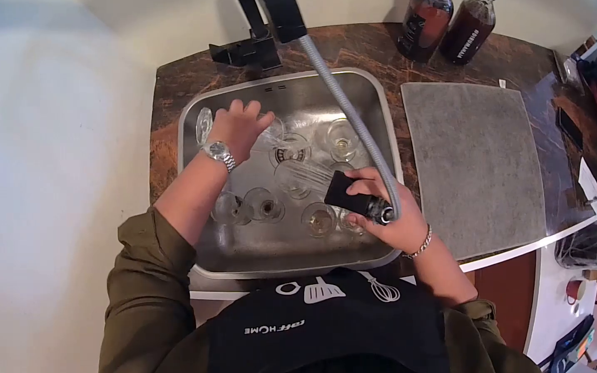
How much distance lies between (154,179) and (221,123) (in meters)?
0.281

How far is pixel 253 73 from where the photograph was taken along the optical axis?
1.803 feet

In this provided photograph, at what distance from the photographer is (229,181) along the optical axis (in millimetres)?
663

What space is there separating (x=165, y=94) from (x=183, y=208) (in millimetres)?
425

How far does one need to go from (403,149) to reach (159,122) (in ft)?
1.868

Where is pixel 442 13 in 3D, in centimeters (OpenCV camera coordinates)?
(28.4, -33.0, 34.8)

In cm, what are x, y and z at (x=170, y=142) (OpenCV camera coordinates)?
(-30.1, -10.6, 54.6)

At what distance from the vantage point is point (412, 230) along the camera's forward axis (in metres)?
0.306

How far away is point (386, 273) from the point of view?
1.561 ft

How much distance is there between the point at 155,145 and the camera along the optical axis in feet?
1.804

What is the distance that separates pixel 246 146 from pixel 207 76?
291 mm

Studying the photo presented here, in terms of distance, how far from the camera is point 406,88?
1.632 feet

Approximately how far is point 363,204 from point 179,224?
0.235 m

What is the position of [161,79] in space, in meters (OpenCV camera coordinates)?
(-0.365, -0.297, 0.581)

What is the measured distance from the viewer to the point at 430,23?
379 millimetres

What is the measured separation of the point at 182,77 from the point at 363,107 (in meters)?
0.465

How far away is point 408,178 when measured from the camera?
48.1 cm

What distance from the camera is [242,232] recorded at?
66.3 cm
